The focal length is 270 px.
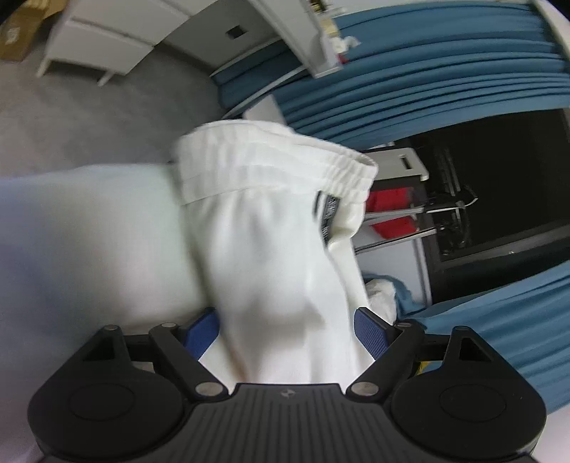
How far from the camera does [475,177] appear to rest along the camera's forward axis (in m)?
1.45

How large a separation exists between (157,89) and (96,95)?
1.316ft

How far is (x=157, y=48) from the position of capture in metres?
1.05

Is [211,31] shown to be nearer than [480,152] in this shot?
Yes

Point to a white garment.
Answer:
(271, 249)

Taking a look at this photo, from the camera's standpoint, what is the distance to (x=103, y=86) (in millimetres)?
754

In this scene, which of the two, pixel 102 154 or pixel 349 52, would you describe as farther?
pixel 349 52

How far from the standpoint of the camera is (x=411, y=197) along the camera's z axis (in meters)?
1.29

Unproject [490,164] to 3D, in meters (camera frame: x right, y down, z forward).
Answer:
(1.387, -0.570, 1.382)

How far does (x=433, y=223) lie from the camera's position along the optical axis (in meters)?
1.24

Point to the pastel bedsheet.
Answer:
[89,232]

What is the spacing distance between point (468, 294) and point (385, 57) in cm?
167.2

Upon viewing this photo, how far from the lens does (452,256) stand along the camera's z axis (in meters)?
1.59

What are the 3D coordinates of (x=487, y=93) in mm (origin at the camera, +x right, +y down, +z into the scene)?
(1233, -959, 1092)

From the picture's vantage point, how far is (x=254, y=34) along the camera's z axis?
1.25 m

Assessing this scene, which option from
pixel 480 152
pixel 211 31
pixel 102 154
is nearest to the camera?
pixel 102 154

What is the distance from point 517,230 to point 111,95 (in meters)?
2.49

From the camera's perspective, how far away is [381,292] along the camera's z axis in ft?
4.09

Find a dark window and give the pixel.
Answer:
(499, 185)

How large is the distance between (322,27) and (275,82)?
21.69 inches
